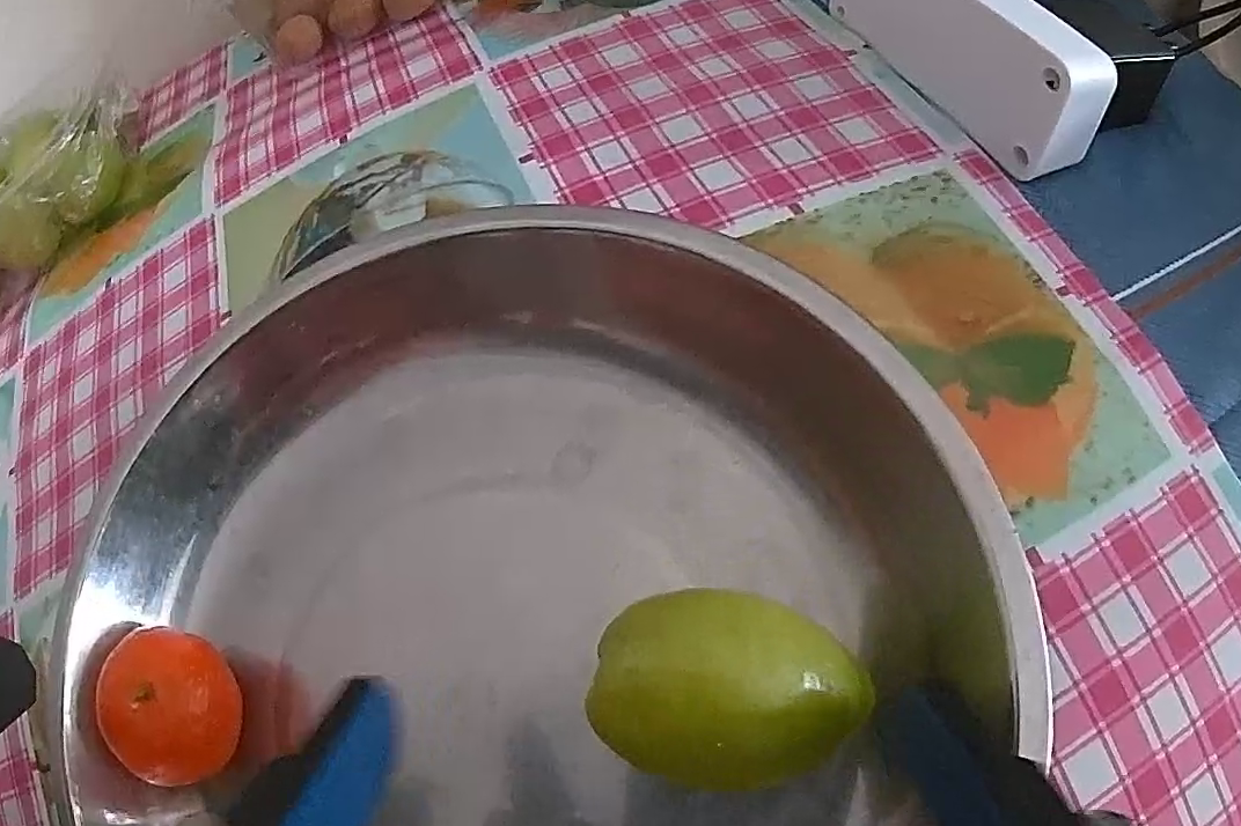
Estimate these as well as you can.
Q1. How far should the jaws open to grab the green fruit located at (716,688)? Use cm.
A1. I'd estimate 5.0 cm.

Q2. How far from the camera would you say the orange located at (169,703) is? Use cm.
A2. About 13.3 cm from the camera.

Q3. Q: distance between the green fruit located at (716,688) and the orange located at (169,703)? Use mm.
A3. That's roughly 124 mm.

